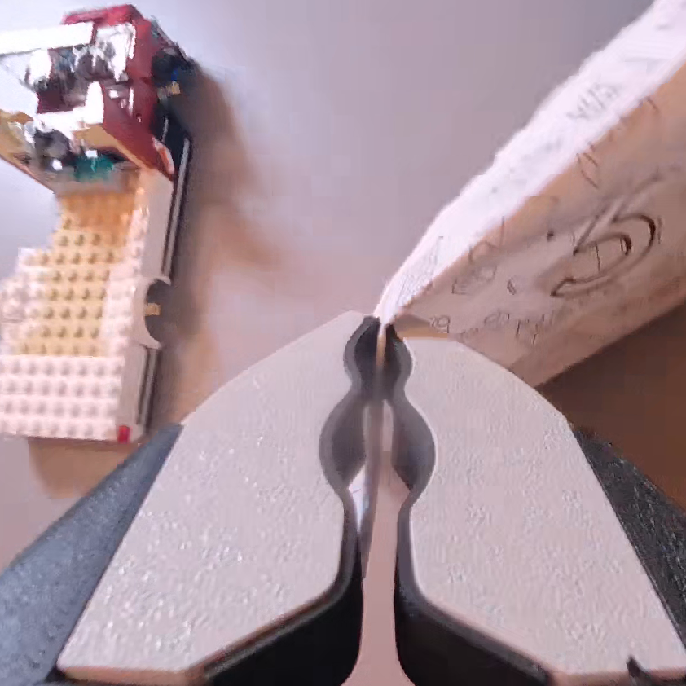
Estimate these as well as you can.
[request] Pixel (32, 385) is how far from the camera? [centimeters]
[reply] 27.1
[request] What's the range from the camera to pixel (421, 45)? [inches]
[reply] 11.1
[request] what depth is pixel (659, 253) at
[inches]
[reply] 5.7
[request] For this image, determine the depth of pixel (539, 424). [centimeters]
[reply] 9.4
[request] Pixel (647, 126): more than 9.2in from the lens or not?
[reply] no
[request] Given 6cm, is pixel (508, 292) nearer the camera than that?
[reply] no
